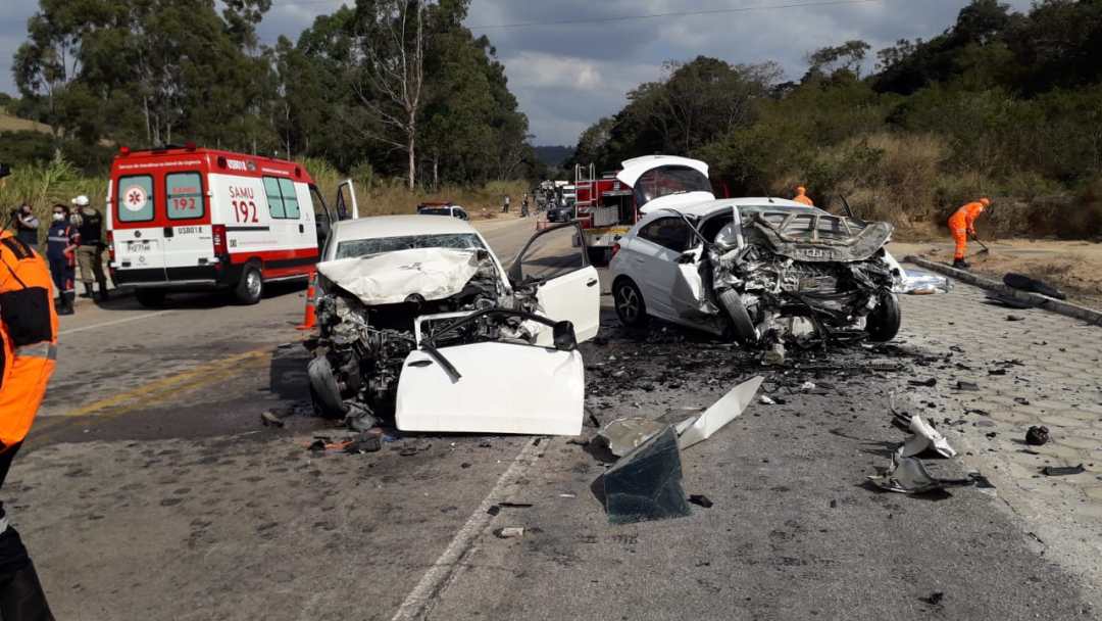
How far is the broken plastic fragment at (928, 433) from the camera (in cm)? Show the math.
Endpoints: (900, 452), (956, 452)
Actual size ≈ 35.2 cm
Size in the image = 956 - 900 = 56 px
Focal length ≈ 820 px
Depth = focal length * actual size / size in the image = 820 * 35.2 / 56 = 515.4 cm
